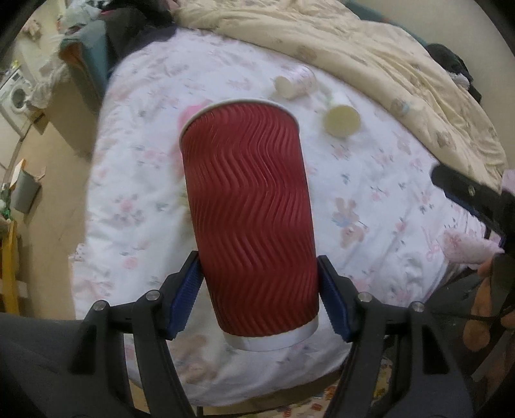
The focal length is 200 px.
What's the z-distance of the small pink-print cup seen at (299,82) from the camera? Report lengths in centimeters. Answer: Approximately 33.8 cm.
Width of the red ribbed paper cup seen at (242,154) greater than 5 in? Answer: No.
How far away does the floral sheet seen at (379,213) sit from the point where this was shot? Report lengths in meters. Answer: Approximately 0.275 m.
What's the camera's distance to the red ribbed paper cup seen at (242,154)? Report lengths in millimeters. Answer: Approximately 91 mm.
